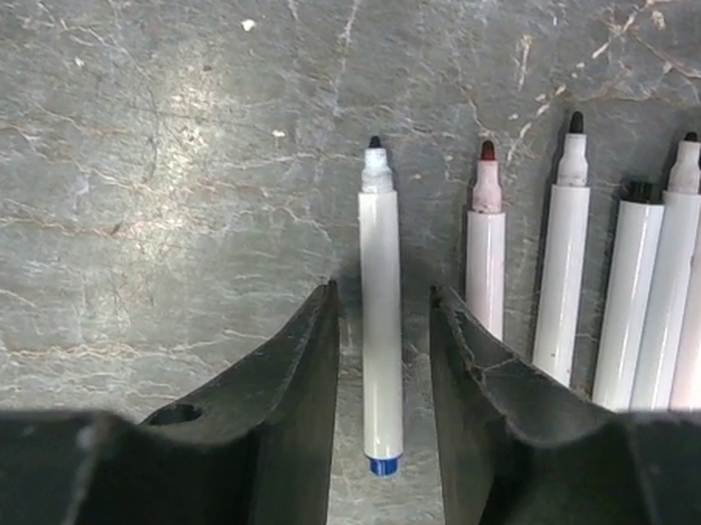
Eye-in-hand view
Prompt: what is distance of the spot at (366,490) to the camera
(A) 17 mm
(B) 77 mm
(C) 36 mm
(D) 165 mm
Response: D

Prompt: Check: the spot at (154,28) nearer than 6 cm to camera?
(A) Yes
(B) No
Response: B

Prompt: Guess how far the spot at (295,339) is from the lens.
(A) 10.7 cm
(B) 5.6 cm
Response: A

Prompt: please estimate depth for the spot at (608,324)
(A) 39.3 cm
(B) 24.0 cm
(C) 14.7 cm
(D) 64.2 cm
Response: C

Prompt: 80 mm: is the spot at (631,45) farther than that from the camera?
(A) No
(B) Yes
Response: B

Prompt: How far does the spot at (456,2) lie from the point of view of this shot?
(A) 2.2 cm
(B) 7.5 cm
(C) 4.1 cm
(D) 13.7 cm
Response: D

